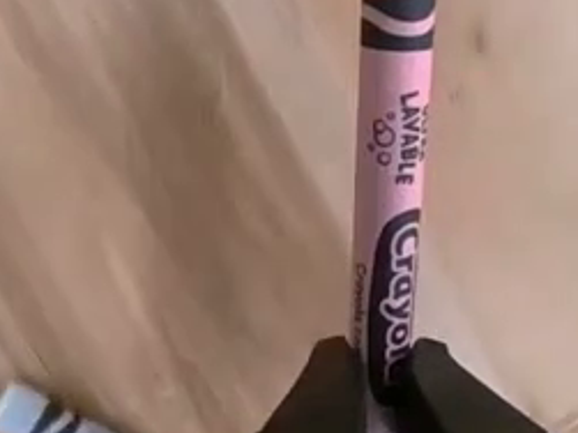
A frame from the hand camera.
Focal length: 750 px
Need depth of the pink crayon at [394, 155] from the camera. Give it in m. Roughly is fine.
0.09
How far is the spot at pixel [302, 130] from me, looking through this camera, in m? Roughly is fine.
0.11
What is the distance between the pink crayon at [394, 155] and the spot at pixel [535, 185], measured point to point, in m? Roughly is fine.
0.04
